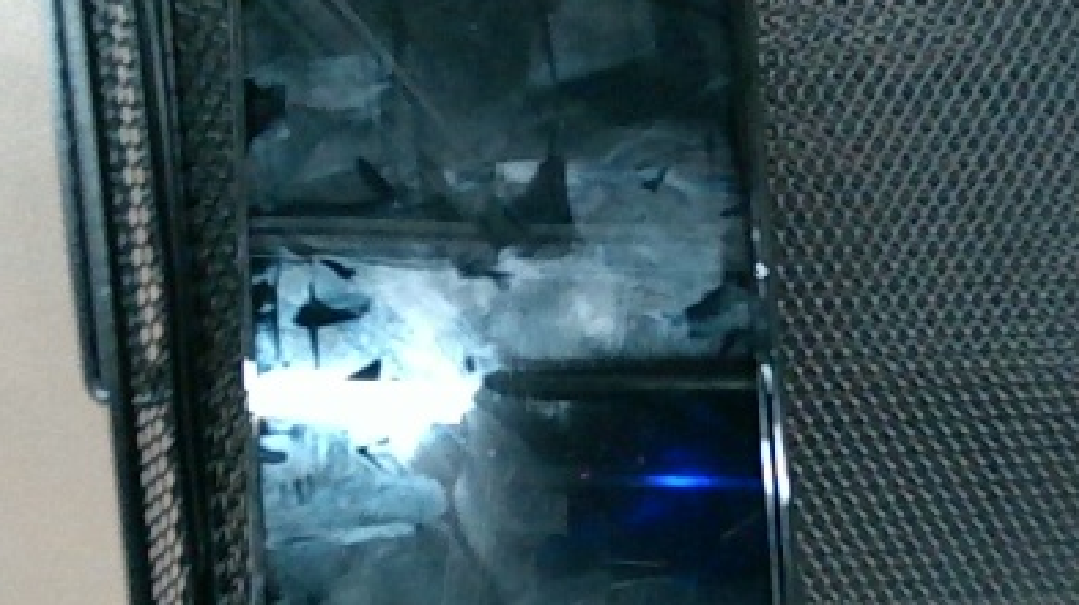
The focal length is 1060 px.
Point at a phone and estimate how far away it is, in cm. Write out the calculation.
Location: (510, 359)
Opposite edges: (256, 461), (779, 437)
Apparent size = sqrt((779 - 256)^2 + (461 - 437)^2) = 524 px
True size: about 6.9 cm
Distance = focal length * true size / apparent size = 1060 * 6.9 / 524 = 14.0 cm
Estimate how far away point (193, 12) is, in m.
0.17
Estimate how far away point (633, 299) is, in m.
0.14
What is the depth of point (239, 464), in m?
0.18
